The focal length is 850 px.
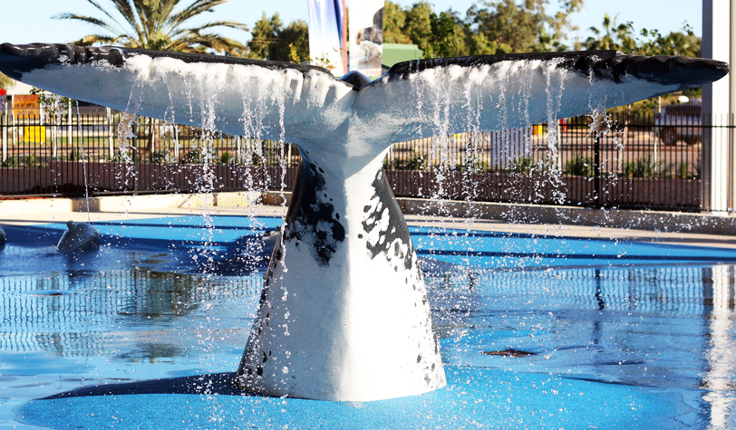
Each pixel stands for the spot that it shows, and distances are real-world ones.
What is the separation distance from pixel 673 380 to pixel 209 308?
5.29 meters

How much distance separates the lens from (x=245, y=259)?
14.0m

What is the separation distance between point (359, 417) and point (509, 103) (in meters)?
1.90

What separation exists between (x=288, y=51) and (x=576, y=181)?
50.6 m

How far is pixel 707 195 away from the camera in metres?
18.9

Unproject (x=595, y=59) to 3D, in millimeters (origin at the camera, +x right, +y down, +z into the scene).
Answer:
(952, -651, 3531)

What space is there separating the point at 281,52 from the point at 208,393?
224 ft

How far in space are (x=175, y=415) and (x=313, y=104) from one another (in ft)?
6.80

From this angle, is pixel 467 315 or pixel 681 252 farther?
pixel 681 252

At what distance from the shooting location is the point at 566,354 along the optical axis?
745 centimetres

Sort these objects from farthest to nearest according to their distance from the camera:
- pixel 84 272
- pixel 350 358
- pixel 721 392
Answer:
pixel 84 272
pixel 721 392
pixel 350 358

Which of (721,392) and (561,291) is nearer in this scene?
(721,392)

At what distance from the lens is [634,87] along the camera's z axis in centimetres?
350

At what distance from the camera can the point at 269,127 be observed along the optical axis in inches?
161

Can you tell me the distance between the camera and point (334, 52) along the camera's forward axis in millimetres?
22359

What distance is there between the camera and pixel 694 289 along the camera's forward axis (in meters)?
11.4

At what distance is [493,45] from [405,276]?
6374 centimetres

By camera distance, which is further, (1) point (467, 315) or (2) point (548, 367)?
(1) point (467, 315)

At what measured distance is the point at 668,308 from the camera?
9.97 meters

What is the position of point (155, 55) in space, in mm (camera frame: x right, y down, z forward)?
(-905, -679, 3598)

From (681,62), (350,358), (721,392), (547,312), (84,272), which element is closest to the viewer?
(681,62)

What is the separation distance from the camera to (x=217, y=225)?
19.5 m

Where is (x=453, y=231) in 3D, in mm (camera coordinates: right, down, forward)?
(1868, 356, 18438)
